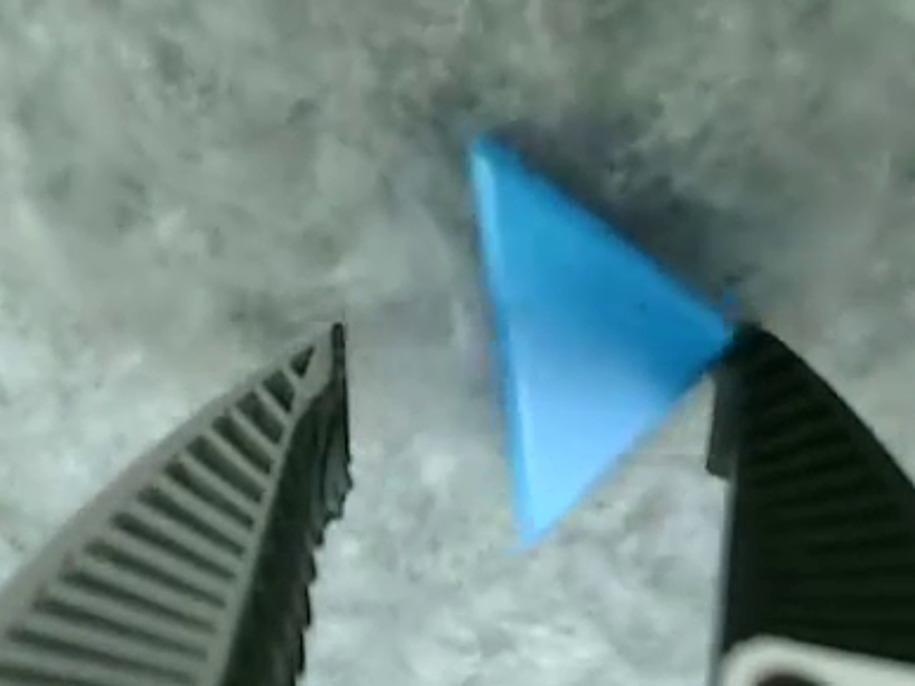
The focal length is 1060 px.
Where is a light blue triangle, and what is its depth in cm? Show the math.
Location: (578, 327)
Edge pixels: (494, 342), (722, 311)
Size in pixels = √((722 - 494)² + (342 - 311)²) = 230 px
Physical size ≈ 2.5 cm
Distance from the camera = focal length · physical size / size in pixels = 1060 · 2.5 / 230 = 11.5 cm
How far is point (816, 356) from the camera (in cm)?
12.4
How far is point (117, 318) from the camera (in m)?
0.123
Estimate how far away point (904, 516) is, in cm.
9.1
